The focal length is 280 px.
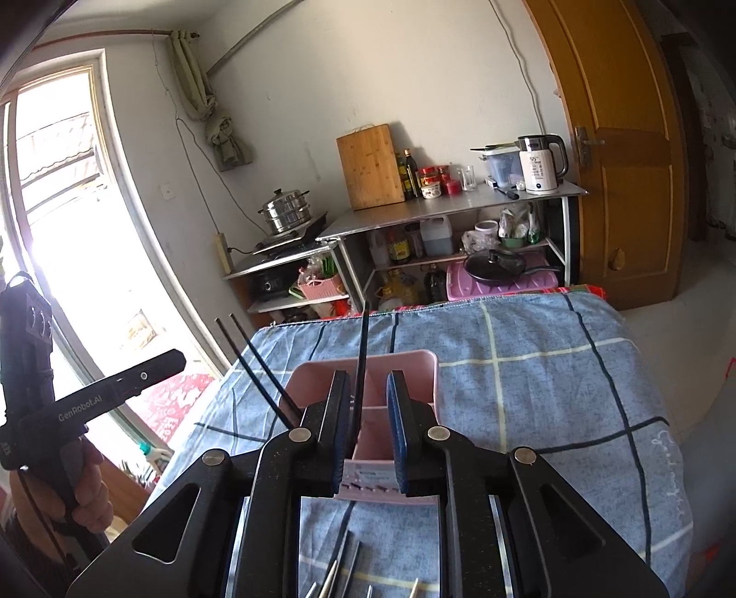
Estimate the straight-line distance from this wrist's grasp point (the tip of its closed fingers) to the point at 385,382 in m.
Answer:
0.150

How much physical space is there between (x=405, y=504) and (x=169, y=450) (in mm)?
1358

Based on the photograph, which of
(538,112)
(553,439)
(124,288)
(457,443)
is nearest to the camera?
(457,443)

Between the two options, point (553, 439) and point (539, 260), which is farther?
point (539, 260)

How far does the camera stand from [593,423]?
0.758ft

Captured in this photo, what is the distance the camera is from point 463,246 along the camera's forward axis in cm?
144.0

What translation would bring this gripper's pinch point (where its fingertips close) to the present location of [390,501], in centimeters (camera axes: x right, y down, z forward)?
(2.6, 17.4, 12.8)

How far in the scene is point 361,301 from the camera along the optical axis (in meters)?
1.420

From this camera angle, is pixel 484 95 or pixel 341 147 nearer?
pixel 484 95

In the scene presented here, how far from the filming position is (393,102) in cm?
120.1

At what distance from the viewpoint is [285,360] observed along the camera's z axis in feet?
1.816

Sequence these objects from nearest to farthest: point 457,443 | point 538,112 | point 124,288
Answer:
point 457,443 < point 538,112 < point 124,288

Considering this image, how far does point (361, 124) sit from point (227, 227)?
3.194 feet

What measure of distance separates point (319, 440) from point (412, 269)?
1608 mm

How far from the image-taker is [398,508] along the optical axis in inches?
9.81

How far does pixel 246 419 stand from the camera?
1.427 ft

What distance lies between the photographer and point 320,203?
5.317ft

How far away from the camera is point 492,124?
3.707 feet

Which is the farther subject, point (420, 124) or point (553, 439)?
point (420, 124)

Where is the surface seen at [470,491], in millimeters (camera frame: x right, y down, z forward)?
(25, 43, 54)

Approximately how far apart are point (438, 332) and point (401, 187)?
3.717 feet

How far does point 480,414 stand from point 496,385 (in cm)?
5.1

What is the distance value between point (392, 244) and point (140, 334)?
3.776 meters

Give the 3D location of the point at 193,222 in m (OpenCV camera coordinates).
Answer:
(-0.937, -0.471, 1.283)

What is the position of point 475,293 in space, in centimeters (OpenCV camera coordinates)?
(49.8, -7.2, 122.1)

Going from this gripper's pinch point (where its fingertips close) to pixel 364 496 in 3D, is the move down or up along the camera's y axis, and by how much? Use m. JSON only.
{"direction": "down", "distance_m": 0.170}

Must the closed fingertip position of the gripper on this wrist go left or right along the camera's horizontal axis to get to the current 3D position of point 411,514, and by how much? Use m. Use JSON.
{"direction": "right", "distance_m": 0.046}
